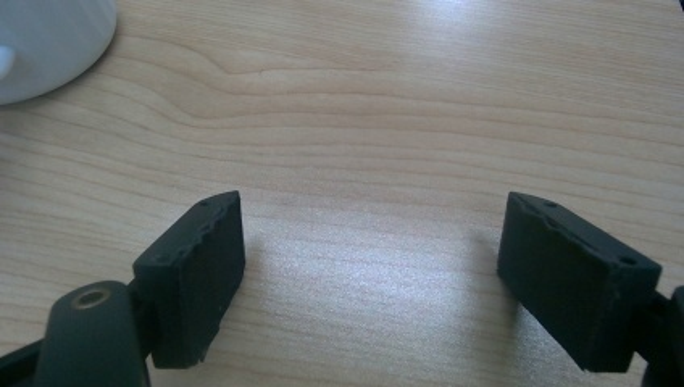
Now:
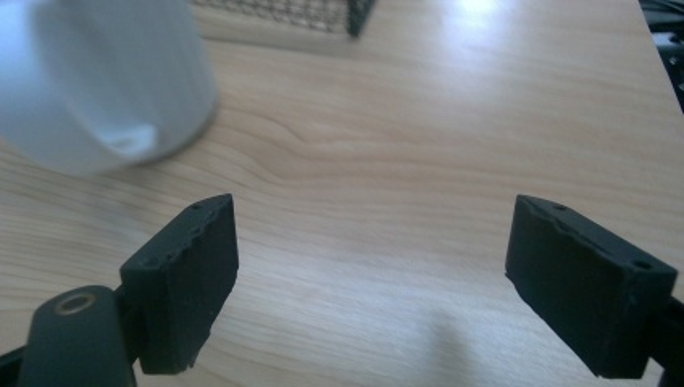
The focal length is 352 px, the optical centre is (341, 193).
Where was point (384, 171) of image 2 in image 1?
[327, 106]
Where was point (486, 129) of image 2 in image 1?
[455, 53]
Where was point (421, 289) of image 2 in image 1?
[367, 249]
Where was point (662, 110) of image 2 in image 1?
[666, 25]
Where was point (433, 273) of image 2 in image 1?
[383, 228]
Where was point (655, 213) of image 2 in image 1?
[656, 146]
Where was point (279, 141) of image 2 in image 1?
[197, 73]
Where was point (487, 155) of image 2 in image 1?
[456, 83]
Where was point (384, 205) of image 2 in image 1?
[325, 147]
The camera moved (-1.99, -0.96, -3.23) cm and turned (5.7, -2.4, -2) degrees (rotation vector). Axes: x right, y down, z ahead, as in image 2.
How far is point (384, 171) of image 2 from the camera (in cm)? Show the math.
Same point in image 1: (327, 106)
Lens distortion: small
Without the rotation = (327, 106) rotated by (-5.7, 2.4, 2) degrees = (344, 142)
Disparity in x = 344 - 384 = -40 px
Pixels from centre = 344 - 341 = 3 px
Depth = (focal length · move right - pixels from centre · move ahead) / disparity = (352 · (-1.99) - 3 · (-3.23)) / (-40) = (-700.48 - (-9.69)) / (-40) = -690.79 / (-40) = 17.3 cm
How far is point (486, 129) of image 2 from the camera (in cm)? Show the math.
Same point in image 1: (455, 53)
Lens distortion: small
Without the rotation = (455, 53) rotated by (-5.7, 2.4, 2) degrees = (472, 95)
Disparity in y = 95 - 129 = -34 px
Pixels from centre = 95 - 193 = -98 px
Depth = (focal length · move down - pixels from centre · move ahead) / disparity = (352 · (-0.96) - (-98) · (-3.23)) / (-34) = (-337.92 - 316.54) / (-34) = -654.46 / (-34) = 19.2 cm
